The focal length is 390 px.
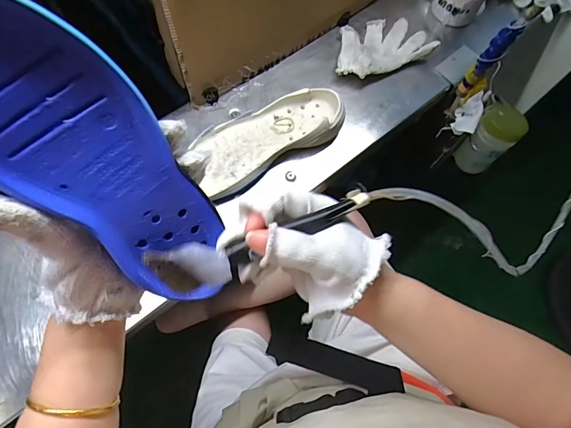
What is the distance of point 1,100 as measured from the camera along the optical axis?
0.199 meters

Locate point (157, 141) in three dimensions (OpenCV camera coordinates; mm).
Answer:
(-84, -47, 252)

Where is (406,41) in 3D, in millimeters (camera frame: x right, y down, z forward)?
(212, -304, 679)

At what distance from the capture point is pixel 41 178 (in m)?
0.220

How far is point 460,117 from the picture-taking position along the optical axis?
0.715m

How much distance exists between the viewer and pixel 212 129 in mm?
569

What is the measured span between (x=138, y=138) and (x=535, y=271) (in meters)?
1.528

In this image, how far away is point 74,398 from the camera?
26.8cm

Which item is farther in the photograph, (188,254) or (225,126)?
(225,126)

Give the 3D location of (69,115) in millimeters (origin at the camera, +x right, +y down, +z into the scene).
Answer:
(-124, -57, 222)

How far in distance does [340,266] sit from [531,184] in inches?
45.04

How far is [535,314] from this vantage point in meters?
1.399

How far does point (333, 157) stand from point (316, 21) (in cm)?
24.4

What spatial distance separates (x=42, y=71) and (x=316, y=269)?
19.8 centimetres

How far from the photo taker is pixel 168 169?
0.262 metres

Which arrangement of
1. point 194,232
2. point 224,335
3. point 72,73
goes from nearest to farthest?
point 72,73
point 194,232
point 224,335

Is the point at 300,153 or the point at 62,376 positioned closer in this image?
the point at 62,376

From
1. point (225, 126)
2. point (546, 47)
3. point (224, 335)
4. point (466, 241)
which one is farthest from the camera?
point (466, 241)

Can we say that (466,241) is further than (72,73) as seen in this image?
Yes

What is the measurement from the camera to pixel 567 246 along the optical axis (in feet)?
4.361

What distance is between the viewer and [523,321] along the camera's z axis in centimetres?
138.2

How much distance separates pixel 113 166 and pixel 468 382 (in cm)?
29.7

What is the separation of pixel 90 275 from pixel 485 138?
0.696 m
